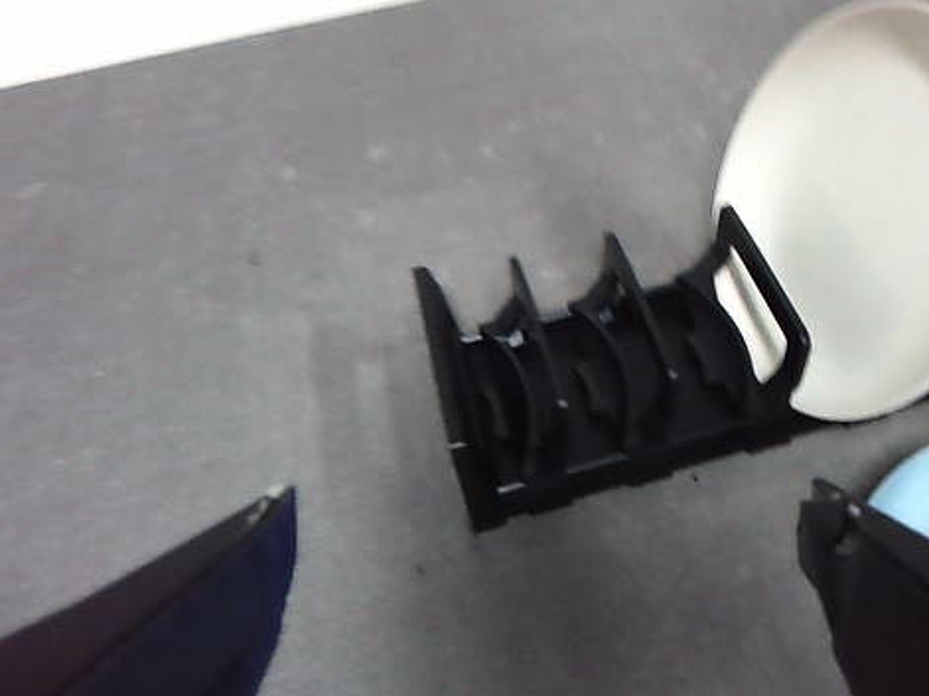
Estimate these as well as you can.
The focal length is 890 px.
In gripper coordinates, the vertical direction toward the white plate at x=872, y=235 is down.
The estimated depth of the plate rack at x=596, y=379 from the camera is 49.3 cm.
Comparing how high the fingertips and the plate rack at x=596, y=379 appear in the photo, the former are lower.
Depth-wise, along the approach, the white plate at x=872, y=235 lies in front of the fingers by 31.8 cm.
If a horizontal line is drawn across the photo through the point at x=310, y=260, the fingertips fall below it.
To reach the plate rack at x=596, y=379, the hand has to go right.
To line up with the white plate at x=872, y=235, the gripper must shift right.
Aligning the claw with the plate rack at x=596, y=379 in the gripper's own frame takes 2.5 cm right and 12.5 cm down.
